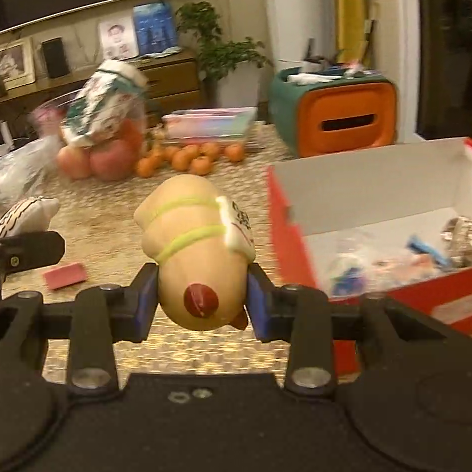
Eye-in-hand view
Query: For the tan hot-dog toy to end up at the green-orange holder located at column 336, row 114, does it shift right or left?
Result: right
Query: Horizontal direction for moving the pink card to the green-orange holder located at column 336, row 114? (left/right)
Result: right
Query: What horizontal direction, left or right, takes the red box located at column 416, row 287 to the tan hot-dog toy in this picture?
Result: left
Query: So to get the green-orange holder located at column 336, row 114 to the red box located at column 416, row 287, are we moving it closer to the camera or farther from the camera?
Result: closer
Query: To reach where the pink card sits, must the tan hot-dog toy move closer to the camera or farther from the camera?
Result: farther
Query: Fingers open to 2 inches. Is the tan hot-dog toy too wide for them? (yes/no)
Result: no
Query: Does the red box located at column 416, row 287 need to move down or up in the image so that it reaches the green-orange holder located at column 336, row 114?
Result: up
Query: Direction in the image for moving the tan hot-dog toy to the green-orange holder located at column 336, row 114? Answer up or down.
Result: up
